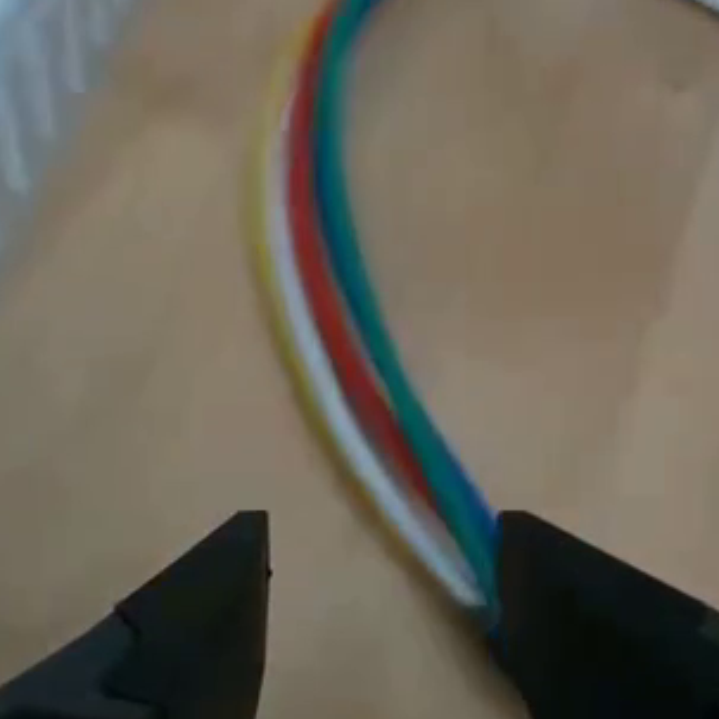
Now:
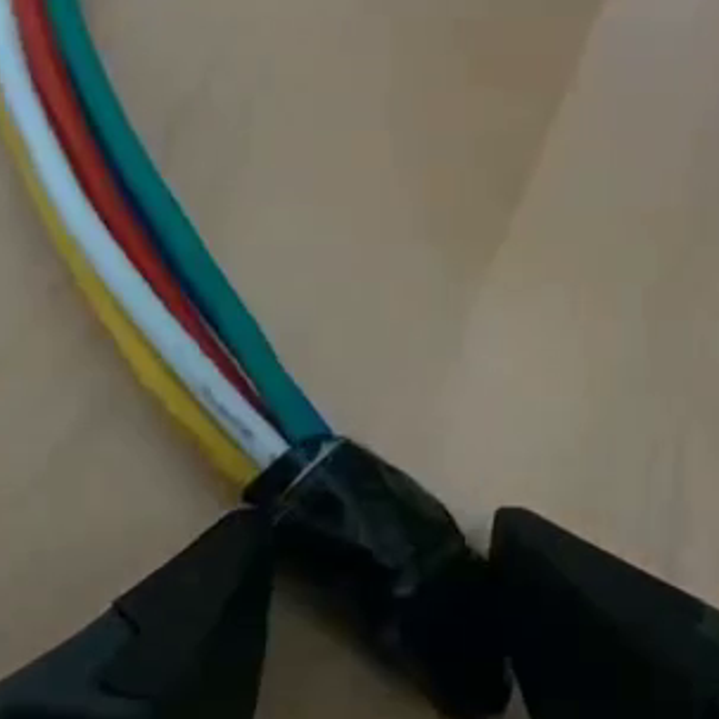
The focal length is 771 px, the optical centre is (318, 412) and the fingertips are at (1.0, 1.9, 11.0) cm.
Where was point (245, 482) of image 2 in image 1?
[466, 606]
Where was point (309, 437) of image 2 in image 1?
[484, 545]
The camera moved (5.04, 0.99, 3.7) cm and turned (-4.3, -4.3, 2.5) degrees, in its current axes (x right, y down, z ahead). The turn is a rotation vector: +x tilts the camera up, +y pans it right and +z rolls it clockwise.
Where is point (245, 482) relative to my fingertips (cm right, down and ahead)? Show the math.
In image 1: (466, 606)
Lens distortion: small
Without the rotation = (466, 606) rotated by (4.3, 4.3, -2.5) degrees = (531, 540)
Shift in x = 531 - 245 = 286 px
Pixels from centre = 531 - 318 = 213 px
Depth = (focal length * move right - pixels from centre * move ahead) / shift = (771 * 5.04 - 213 * 3.7) / 286 = (3885.84 - 788.1) / 286 = 3097.74 / 286 = 10.8 cm
Right of the camera = (x - centre x) * depth / focal length = (245 - 318) * 10.8 / 771 = -1.0 cm
Down from the camera = (y - centre y) * depth / focal length = (482 - 412) * 10.8 / 771 = 1.0 cm
Offset = (right, down, depth) - fingertips = (-1.0, 1.0, 10.8) - (1.0, 1.9, 11.0) = (-2.0, -0.9, -0.2) cm
Would the fingertips close on that exact spot? maybe
